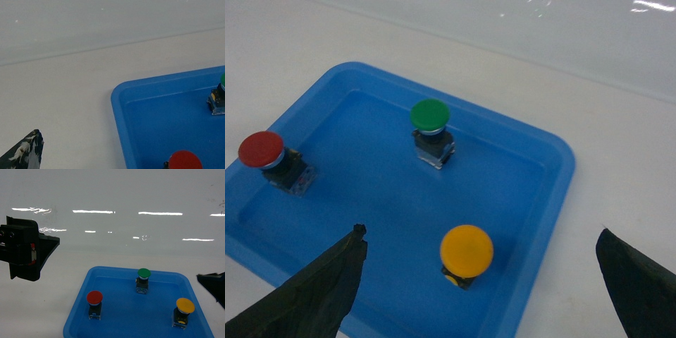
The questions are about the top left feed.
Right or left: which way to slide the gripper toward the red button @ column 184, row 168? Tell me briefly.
Right!
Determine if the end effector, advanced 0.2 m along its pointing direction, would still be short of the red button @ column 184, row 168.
No.
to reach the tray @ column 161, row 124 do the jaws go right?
Yes.
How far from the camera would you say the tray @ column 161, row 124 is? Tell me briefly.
The tray @ column 161, row 124 sits about 0.383 m away.
